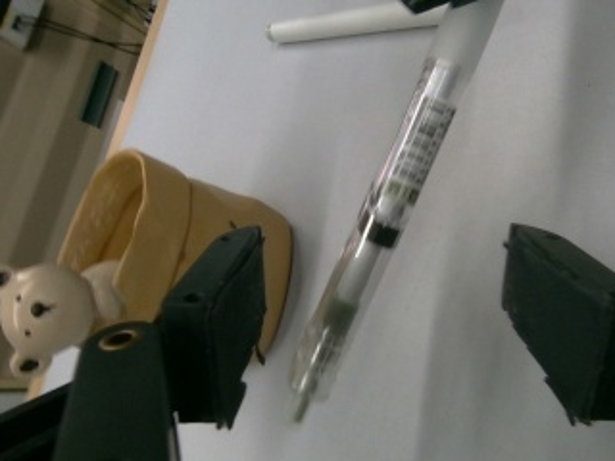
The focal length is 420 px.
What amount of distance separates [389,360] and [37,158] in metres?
1.44

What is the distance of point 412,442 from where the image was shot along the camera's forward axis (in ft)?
0.45

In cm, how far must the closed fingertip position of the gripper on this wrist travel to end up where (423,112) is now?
4.1

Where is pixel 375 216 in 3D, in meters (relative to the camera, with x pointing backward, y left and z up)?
(-0.095, -0.016, 0.003)

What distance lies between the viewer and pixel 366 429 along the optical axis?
152 mm

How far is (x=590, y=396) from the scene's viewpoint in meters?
0.06

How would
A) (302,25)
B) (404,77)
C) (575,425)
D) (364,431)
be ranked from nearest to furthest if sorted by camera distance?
(575,425), (364,431), (404,77), (302,25)

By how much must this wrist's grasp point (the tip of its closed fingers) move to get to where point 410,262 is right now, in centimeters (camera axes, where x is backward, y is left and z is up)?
(-4.6, -2.0, -0.5)

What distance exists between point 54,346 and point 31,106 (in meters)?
1.43

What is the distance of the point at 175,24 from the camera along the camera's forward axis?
408 mm

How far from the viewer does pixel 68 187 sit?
135.5 centimetres

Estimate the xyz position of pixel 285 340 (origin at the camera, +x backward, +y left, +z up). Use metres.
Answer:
(-0.193, 0.010, -0.051)

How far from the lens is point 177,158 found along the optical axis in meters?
0.32

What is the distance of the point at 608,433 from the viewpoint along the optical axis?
10.0 cm

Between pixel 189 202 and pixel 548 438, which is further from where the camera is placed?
pixel 189 202

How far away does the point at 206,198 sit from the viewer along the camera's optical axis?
0.17 m

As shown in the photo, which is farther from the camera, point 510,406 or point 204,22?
point 204,22

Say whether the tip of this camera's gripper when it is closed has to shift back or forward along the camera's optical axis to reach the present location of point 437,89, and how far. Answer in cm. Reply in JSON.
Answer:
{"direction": "back", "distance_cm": 2.3}

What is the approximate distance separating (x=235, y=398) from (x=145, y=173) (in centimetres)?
10.2

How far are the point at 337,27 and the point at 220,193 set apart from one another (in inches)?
4.34

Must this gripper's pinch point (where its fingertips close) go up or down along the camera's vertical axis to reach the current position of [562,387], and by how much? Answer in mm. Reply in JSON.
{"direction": "down", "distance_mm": 21}

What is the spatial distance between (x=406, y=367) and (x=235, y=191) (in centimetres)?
15.2

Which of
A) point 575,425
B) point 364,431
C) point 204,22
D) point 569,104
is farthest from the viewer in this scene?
point 204,22

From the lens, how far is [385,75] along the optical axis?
195mm

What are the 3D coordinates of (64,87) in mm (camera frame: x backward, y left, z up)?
(-1356, 750, 445)

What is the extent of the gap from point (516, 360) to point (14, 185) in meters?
1.46

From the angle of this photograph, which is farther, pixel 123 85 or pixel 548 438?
pixel 123 85
